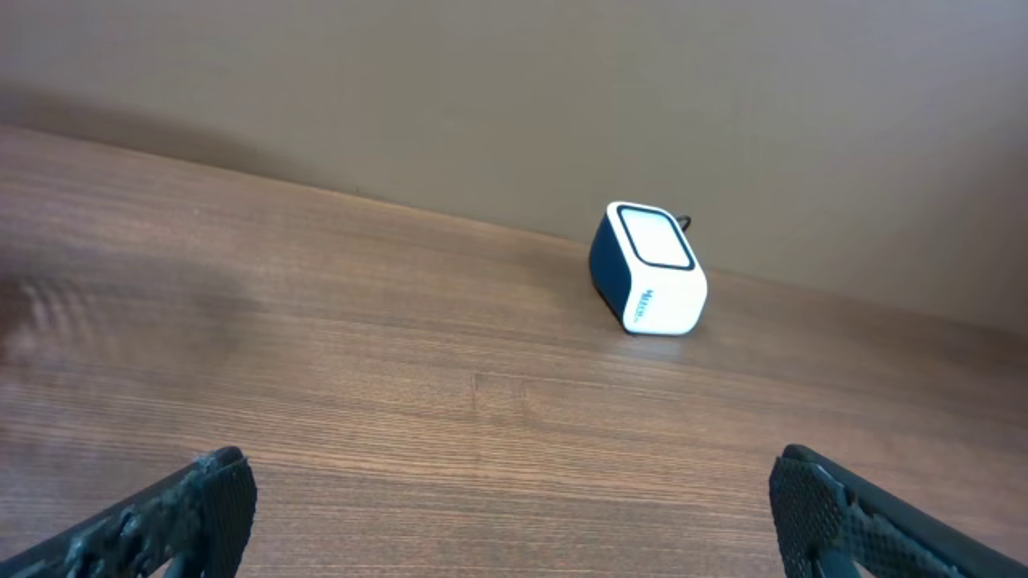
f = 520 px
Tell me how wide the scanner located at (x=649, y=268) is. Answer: 11.2 centimeters
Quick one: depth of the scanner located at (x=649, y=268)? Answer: 48.2 centimeters
